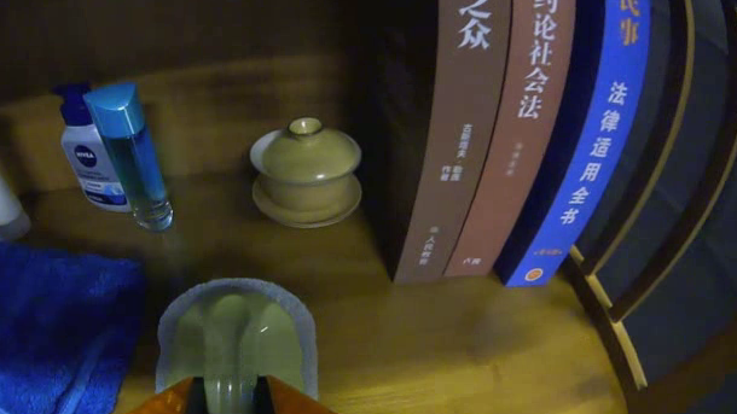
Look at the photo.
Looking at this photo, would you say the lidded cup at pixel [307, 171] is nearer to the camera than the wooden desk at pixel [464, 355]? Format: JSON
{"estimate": false}
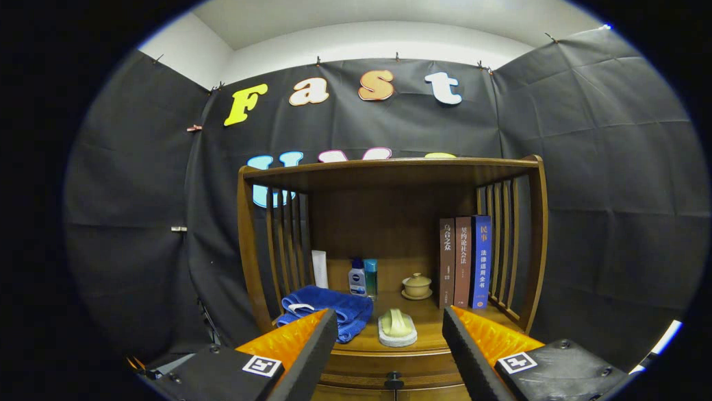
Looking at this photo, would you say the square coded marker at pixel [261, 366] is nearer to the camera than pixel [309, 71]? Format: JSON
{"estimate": true}
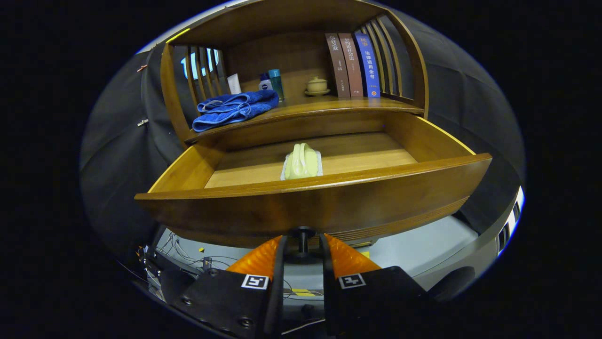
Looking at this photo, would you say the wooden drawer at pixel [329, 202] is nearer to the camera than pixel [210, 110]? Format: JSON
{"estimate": true}
